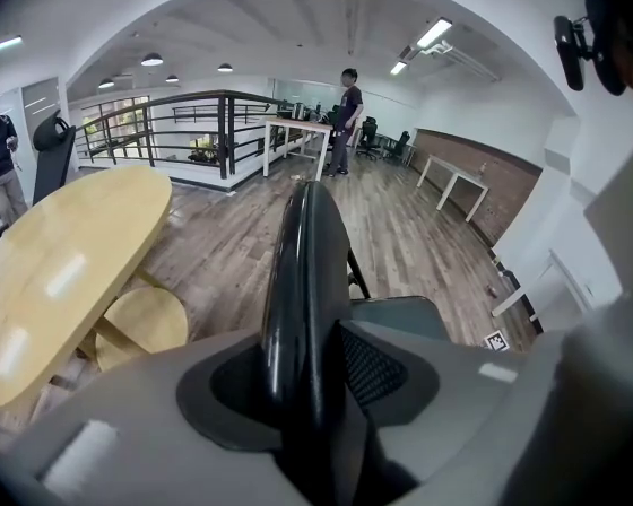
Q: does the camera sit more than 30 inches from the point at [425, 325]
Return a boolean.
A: false
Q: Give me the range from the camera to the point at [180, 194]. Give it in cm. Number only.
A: 142.2
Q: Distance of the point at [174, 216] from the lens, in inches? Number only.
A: 46.7
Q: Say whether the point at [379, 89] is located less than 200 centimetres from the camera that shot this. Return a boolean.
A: false
